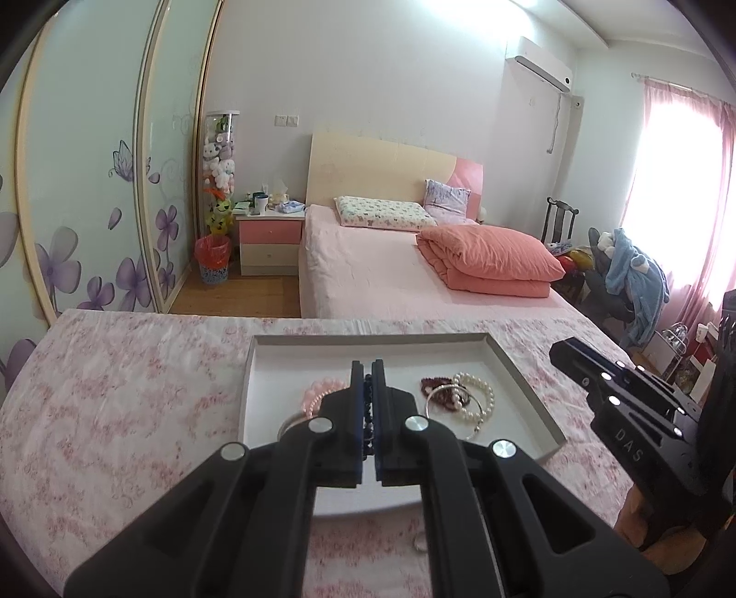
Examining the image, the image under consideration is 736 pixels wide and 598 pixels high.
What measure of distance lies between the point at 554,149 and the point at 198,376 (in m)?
3.434

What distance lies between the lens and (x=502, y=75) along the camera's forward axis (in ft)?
5.724

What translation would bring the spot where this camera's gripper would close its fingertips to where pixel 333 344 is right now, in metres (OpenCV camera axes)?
(-0.040, 0.019, 0.209)

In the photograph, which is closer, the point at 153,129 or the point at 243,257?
the point at 153,129

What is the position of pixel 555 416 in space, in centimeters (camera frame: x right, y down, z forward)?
(25.8, 15.8, 29.9)

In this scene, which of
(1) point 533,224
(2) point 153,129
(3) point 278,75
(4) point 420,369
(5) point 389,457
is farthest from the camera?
(1) point 533,224

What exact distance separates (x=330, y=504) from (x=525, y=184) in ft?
10.104

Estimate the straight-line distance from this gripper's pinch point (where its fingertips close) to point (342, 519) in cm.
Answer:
15.0

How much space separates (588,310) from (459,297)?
1414 millimetres

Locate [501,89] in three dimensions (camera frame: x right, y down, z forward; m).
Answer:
(1.232, -1.923, 1.830)

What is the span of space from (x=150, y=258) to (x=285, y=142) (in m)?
1.258

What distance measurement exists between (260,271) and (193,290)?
0.506 meters

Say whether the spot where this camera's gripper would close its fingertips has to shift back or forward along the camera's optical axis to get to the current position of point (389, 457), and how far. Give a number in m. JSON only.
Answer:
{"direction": "back", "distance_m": 0.062}

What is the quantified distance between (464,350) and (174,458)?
0.384 m

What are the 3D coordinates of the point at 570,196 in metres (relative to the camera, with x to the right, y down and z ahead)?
(2.167, -1.105, 2.282)

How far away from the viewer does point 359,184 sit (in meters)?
2.018

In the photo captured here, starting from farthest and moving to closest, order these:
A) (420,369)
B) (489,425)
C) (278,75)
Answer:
(278,75), (420,369), (489,425)

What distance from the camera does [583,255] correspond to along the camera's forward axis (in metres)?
1.786

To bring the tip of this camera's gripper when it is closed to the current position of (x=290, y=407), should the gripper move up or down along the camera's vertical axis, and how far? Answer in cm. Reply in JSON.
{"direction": "down", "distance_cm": 7.7}

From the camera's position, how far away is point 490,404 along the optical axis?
30.2 cm

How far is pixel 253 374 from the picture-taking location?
290 mm

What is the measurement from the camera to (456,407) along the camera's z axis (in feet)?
0.964

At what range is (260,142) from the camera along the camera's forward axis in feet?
5.730

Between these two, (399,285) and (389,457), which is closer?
(389,457)

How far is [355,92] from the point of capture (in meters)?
1.694

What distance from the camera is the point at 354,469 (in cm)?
6.4

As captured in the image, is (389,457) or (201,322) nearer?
(389,457)
